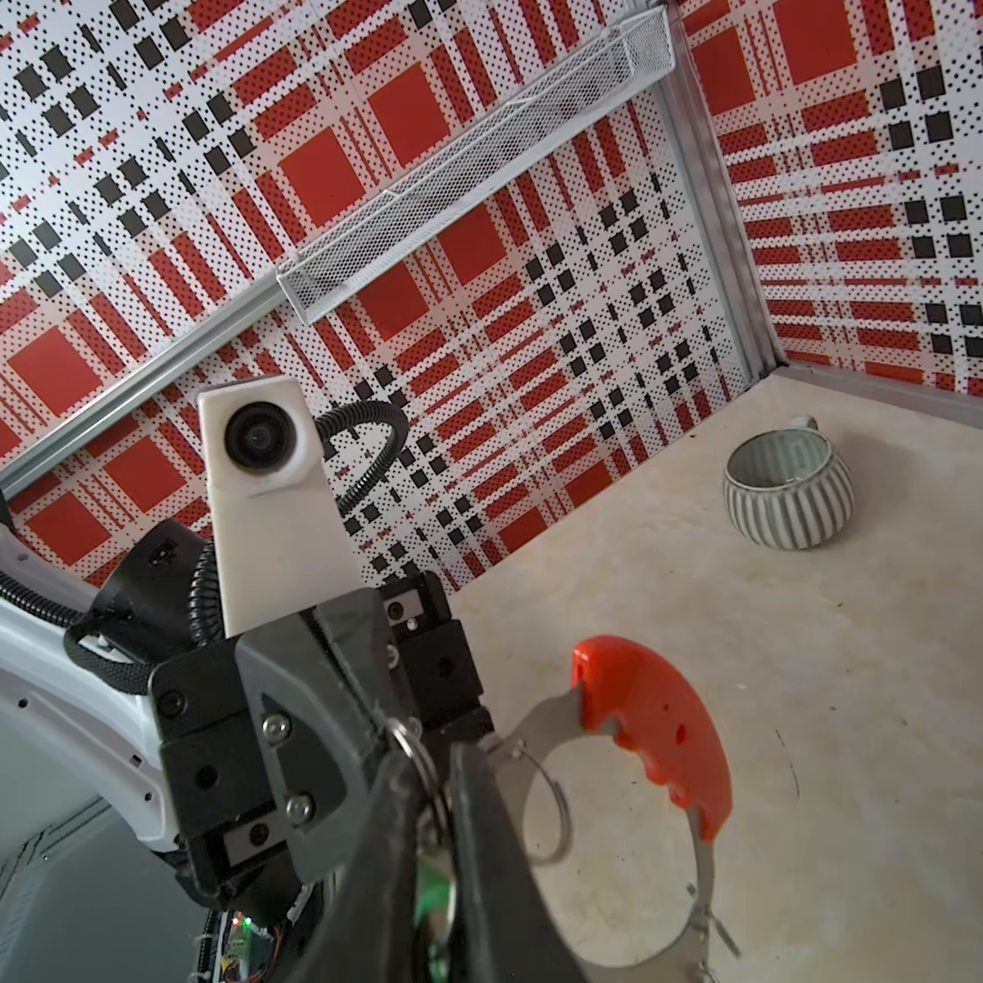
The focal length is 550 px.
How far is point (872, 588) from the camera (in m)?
0.444
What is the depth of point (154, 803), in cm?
41.0
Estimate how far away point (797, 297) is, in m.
0.688
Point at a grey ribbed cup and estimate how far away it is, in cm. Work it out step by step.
Pixel: (785, 493)
Endpoints: (769, 431), (807, 549)
Size in the image = √((807 - 769)² + (549 - 431)²) = 124 px
Actual size ≈ 11.0 cm
Depth = focal length · actual size / size in the image = 550 · 11.0 / 124 = 48.8 cm
